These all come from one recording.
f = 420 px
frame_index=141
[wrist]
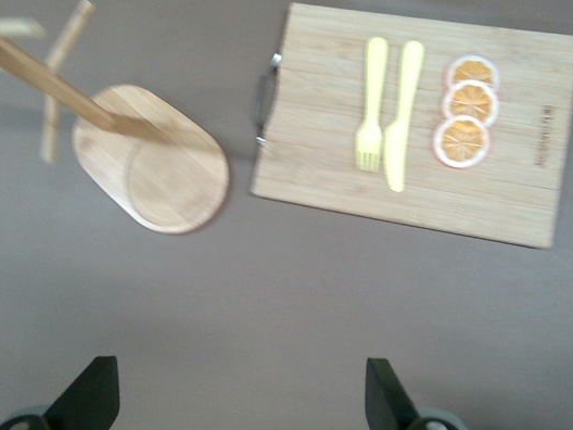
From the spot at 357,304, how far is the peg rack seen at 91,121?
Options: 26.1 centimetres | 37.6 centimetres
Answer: 37.6 centimetres
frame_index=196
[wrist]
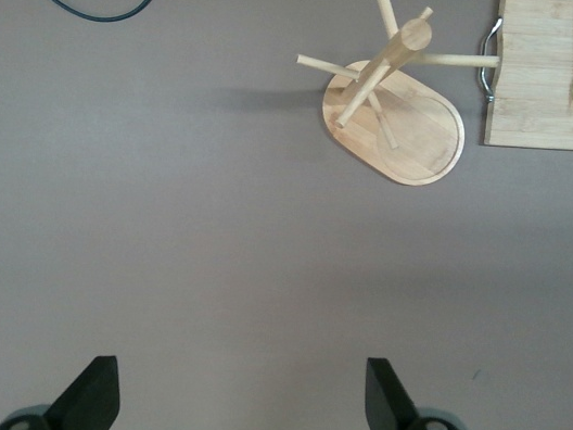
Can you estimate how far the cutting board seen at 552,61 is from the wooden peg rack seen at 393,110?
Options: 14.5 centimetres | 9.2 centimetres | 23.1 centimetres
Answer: 23.1 centimetres
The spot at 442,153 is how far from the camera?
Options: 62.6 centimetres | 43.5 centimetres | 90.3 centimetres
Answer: 62.6 centimetres
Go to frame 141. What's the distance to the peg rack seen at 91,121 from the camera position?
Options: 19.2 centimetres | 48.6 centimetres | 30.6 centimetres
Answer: 48.6 centimetres
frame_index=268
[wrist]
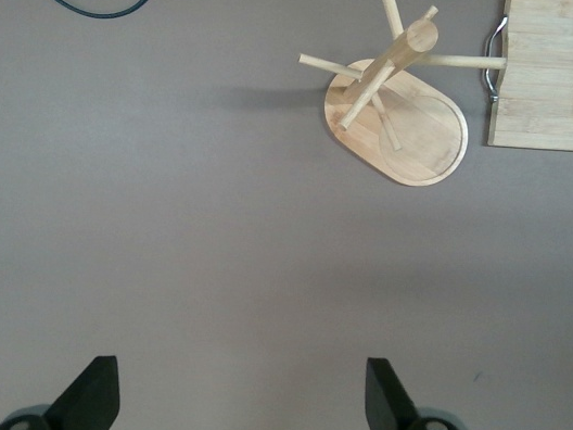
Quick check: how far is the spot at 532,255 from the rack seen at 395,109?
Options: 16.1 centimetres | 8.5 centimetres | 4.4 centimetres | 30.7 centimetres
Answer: 30.7 centimetres
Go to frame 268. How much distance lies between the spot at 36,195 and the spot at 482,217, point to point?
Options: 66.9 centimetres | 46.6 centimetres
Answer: 66.9 centimetres
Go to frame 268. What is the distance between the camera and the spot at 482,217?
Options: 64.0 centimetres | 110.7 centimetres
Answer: 64.0 centimetres
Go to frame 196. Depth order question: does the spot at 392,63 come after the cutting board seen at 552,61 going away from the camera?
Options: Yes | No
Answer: No
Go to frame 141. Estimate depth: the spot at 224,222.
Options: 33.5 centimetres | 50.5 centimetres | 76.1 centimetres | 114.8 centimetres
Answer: 50.5 centimetres
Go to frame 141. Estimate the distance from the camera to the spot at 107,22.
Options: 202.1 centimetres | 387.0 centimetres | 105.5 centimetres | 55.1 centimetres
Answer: 55.1 centimetres
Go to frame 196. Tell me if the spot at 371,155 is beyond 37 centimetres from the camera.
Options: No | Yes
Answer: Yes
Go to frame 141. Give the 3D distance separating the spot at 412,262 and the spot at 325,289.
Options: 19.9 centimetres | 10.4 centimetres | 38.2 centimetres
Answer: 10.4 centimetres
